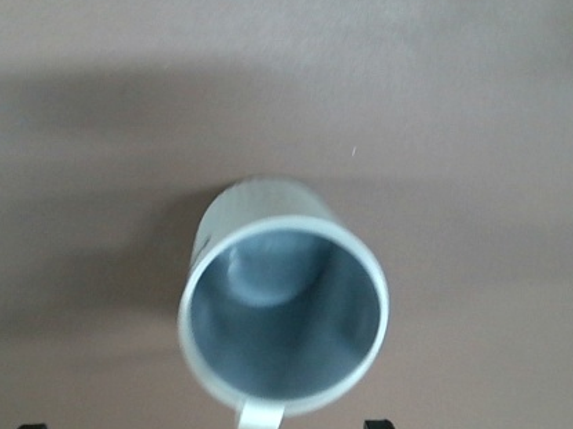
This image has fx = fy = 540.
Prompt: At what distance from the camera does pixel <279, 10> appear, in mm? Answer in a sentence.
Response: Relative to the camera, pixel <279, 10> sits at a depth of 266 mm.

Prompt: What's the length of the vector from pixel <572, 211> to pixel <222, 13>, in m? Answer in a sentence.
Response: The segment joining pixel <572, 211> and pixel <222, 13> has a length of 0.222 m.

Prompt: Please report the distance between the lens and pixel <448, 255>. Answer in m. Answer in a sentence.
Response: Looking through the camera, pixel <448, 255> is about 0.314 m away.

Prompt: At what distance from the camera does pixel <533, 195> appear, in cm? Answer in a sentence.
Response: In this image, the depth of pixel <533, 195> is roughly 30.9 cm.

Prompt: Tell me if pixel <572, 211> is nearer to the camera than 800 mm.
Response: yes

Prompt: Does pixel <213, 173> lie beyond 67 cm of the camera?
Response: no

